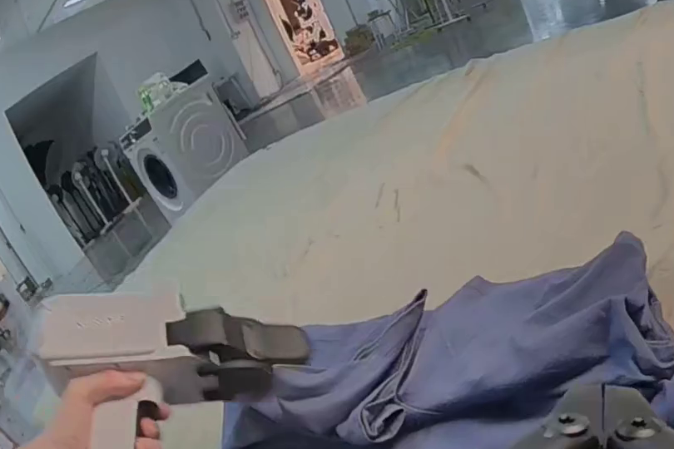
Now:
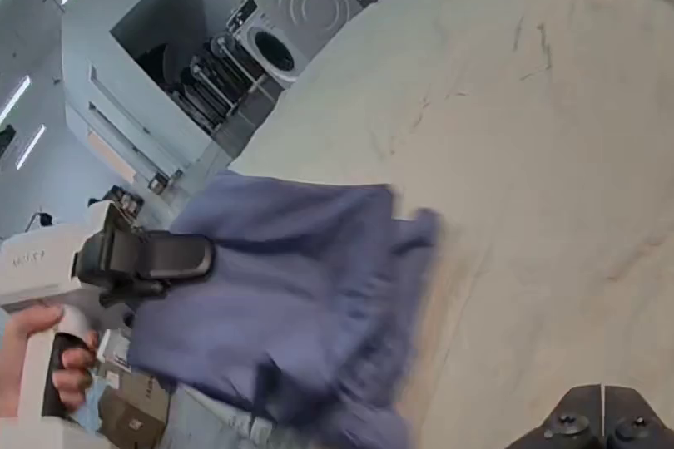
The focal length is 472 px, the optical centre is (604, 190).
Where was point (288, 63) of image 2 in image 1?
[172, 191]
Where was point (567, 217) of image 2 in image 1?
[400, 309]
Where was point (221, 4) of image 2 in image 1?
[111, 114]
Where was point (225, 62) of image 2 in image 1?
[106, 177]
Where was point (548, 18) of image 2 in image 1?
[402, 185]
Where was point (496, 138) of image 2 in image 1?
[360, 266]
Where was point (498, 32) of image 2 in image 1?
[366, 192]
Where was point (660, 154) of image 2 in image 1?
[455, 273]
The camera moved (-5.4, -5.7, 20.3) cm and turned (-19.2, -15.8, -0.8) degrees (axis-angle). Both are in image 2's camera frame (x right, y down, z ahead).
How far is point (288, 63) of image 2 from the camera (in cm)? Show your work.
In image 1: (172, 191)
Lens distortion: too large to triangulate
Estimated depth ≈ 247.2 cm
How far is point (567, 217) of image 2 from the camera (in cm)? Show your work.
In image 1: (400, 309)
Lens distortion: too large to triangulate
Estimated depth ≈ 29.1 cm
